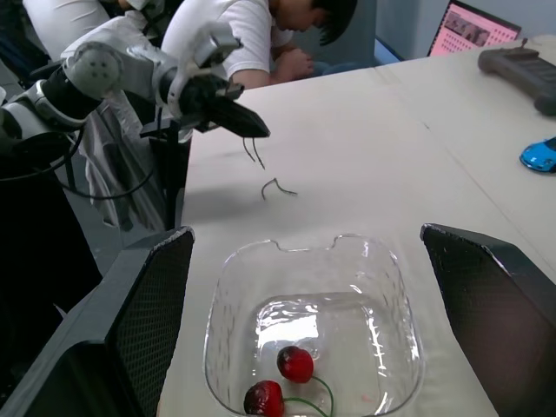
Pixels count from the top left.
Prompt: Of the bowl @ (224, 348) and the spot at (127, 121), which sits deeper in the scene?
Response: the spot at (127, 121)

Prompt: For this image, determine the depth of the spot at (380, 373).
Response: around 28.5cm

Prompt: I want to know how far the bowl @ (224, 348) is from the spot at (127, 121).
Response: around 94.1cm

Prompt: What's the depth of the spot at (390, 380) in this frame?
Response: around 27.8cm

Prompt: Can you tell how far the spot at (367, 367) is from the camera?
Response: around 29.1cm

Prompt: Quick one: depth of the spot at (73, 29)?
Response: around 89.3cm

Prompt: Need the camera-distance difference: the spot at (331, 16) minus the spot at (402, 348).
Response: around 72.0cm

